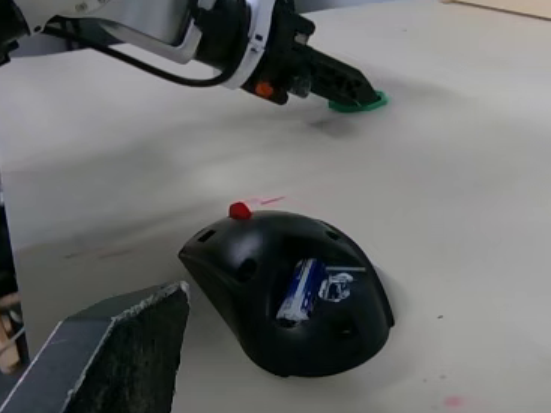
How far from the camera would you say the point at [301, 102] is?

The point at [301, 102] sits about 48.5cm away.

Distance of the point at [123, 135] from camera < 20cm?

no

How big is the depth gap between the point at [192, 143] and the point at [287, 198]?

By about 9.5cm.

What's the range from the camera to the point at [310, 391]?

Estimated at 20.2cm.

